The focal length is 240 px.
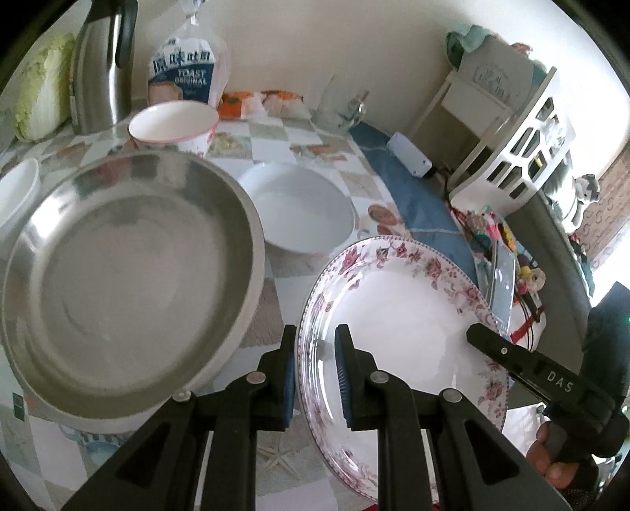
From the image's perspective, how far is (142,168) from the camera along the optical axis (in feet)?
0.568

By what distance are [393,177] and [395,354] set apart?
0.375 meters

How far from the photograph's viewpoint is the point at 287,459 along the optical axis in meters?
0.141

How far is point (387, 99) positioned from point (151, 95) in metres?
0.553

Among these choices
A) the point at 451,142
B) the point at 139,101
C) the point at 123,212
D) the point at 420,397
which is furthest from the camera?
the point at 451,142

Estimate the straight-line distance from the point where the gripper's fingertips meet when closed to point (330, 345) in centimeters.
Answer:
1.3

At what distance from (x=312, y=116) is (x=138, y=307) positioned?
479 mm

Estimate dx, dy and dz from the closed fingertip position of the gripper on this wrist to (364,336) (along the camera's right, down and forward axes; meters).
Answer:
(0.032, 0.007, 0.016)

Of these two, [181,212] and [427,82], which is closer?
[181,212]

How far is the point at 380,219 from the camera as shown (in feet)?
1.099

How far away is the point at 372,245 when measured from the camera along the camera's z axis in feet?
0.511

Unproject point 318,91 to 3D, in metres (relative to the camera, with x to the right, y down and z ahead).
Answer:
(0.011, -0.424, 0.460)

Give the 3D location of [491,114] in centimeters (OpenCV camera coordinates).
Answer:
(40.9, -35.9, 35.2)

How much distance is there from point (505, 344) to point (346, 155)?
0.386m

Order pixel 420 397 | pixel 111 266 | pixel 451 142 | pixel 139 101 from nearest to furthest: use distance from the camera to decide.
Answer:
pixel 420 397, pixel 111 266, pixel 139 101, pixel 451 142

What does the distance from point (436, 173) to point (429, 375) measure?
21.78 inches

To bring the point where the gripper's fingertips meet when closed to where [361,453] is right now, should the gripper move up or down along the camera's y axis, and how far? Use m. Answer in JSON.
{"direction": "down", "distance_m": 0.070}

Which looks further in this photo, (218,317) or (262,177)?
(262,177)

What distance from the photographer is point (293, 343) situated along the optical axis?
0.336ft

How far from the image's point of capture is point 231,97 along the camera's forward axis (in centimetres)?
32.4

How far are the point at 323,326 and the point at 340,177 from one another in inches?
11.15

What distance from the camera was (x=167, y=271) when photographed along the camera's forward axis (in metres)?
0.161

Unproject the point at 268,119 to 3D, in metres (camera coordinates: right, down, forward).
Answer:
(-0.086, -0.284, 0.386)

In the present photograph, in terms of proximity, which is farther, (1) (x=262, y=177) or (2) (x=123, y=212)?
(1) (x=262, y=177)

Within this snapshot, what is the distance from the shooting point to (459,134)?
0.607 meters

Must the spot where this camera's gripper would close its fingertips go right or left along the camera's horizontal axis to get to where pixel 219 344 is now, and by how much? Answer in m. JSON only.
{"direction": "left", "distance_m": 0.051}

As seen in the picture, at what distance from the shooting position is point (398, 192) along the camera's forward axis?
0.398 m
